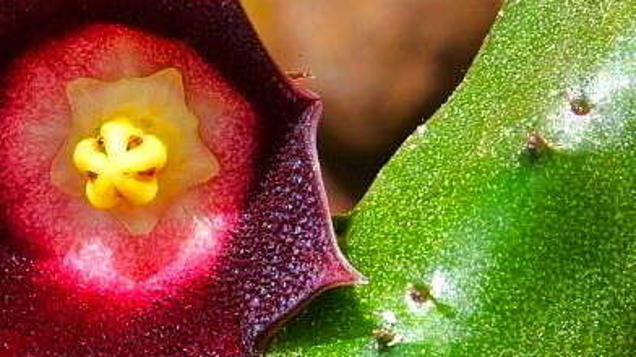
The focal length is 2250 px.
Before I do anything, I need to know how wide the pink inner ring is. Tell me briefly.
It's about 1.4 cm across.
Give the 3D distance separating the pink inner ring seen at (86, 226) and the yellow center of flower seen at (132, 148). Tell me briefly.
The distance is about 0.5 cm.
